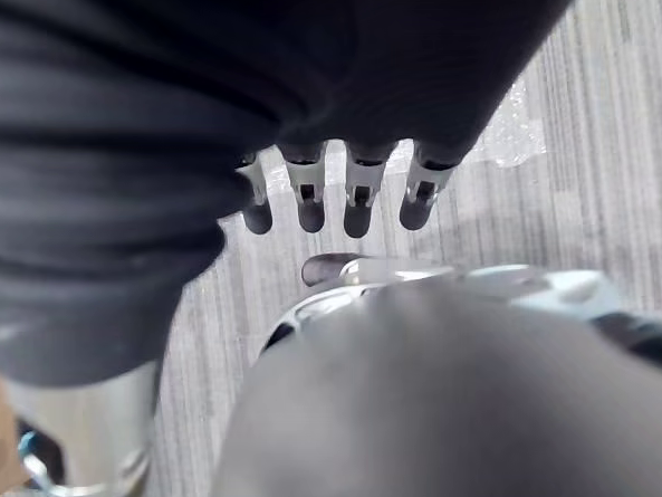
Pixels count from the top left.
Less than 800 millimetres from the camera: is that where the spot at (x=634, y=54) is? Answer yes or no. yes
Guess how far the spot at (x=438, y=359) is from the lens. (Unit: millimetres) 149
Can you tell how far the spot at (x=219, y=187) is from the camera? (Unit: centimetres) 6.3
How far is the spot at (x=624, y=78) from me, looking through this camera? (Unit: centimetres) 52.9
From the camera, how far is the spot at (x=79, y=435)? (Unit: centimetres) 7.3
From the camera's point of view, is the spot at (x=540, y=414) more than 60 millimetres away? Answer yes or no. yes
